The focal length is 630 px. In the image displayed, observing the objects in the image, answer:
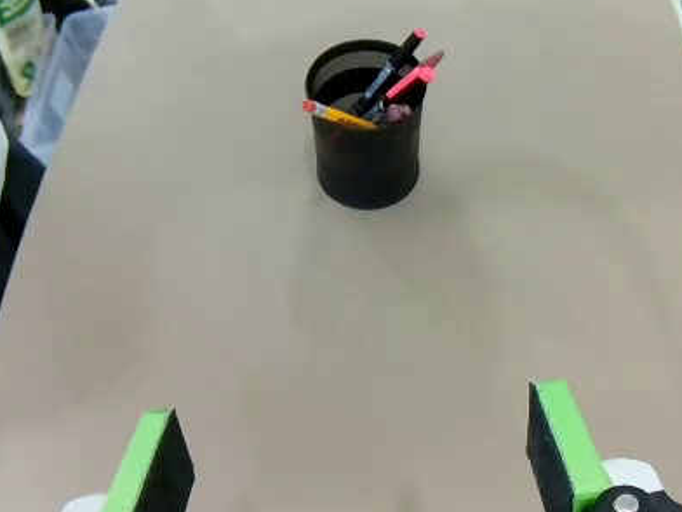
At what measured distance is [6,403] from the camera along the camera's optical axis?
1.400 feet

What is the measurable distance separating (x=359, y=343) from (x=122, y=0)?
1.505ft

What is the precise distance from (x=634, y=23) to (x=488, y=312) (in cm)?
36.2

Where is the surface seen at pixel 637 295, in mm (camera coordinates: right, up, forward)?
(222, -30, 438)

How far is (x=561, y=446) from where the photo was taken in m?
0.11

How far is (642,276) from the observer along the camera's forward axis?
0.44 m

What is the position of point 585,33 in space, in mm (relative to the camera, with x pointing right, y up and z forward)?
(239, 216, 561)

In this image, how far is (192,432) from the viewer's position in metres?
0.41

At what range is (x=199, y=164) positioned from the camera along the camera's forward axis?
1.687 feet

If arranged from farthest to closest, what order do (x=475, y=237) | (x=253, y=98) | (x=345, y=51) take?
(x=253, y=98)
(x=475, y=237)
(x=345, y=51)

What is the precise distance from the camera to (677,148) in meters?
0.49

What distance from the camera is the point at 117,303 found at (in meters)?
0.46

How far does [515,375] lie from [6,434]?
374 millimetres

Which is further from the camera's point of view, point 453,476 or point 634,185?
point 634,185

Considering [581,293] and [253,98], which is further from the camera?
[253,98]

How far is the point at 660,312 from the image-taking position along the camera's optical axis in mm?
430

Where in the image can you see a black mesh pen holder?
[364,128]

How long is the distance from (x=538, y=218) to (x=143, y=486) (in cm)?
41.0
